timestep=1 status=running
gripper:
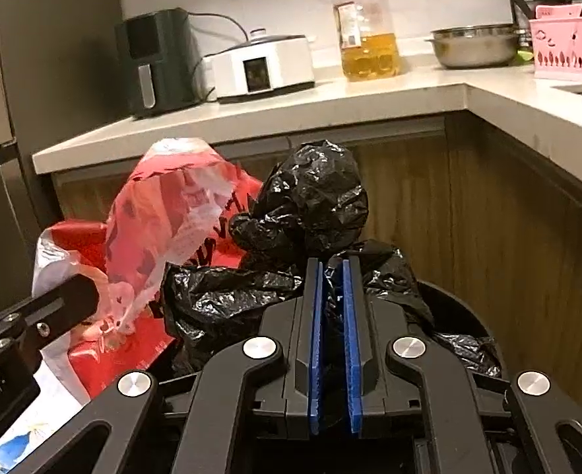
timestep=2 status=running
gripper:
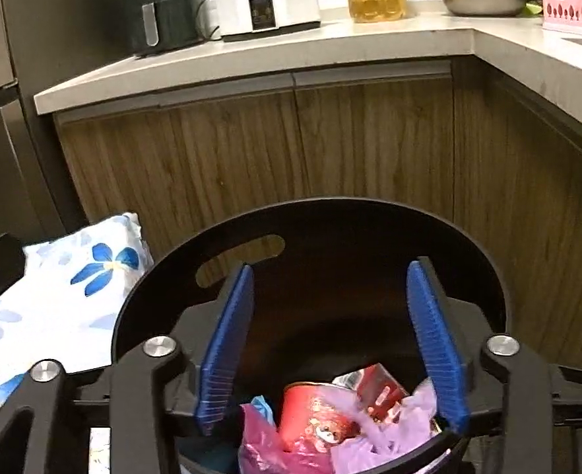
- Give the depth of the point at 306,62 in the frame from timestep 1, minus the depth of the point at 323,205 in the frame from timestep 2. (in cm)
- 63.4 cm
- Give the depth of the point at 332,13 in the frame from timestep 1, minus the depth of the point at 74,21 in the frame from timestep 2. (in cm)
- 19.8 cm
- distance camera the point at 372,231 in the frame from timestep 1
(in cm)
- 78.2 cm
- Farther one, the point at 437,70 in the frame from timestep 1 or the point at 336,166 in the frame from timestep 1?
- The point at 437,70 in the frame from timestep 1
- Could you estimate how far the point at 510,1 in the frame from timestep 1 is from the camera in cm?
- 95.0 cm
